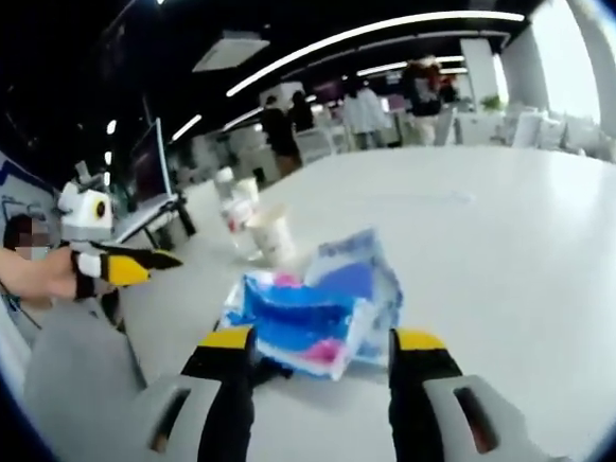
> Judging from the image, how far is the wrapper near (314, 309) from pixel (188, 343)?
Approximately 0.21 metres
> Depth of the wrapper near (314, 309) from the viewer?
Approximately 0.19 metres
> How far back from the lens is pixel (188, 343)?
Approximately 0.26 metres
